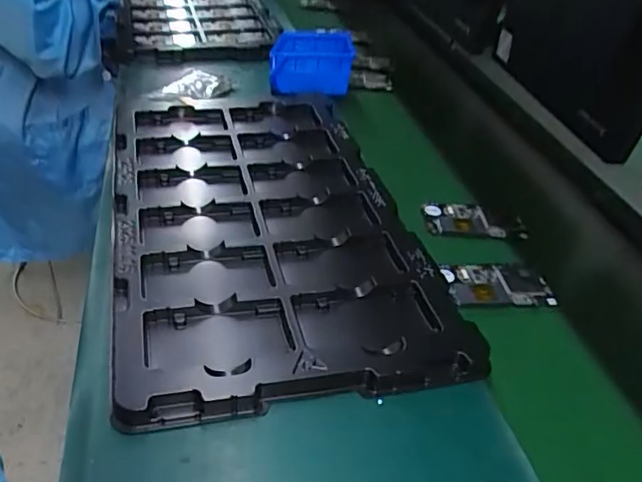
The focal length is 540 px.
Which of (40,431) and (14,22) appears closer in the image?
(14,22)

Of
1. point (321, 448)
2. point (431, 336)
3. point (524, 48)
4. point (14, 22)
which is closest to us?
point (321, 448)

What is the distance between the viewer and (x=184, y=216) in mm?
629

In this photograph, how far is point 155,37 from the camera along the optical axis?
1.001 metres

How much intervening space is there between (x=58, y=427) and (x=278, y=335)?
0.945 m

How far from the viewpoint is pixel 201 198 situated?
2.284ft

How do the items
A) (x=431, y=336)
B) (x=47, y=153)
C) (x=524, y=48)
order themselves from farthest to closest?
(x=47, y=153)
(x=524, y=48)
(x=431, y=336)

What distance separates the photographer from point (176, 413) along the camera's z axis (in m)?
0.423

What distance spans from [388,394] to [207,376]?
0.518 feet

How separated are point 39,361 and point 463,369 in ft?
3.887

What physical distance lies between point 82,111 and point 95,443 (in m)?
0.888

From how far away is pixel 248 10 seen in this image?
1.207 m

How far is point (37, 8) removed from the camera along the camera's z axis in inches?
32.94

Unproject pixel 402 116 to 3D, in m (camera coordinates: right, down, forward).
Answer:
(0.115, -0.178, 0.802)

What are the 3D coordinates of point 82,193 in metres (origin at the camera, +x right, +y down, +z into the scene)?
(-0.518, -0.102, 1.134)

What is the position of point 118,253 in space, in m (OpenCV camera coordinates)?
(-0.213, 0.013, 0.549)

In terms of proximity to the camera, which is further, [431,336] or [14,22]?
[14,22]

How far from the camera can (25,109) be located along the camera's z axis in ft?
3.329

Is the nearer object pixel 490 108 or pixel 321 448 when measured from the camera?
pixel 321 448

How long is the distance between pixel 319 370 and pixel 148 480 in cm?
16.3

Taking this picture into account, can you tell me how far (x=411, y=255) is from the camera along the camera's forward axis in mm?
587

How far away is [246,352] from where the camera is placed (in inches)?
18.49

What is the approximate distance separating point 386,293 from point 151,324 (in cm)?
23.6
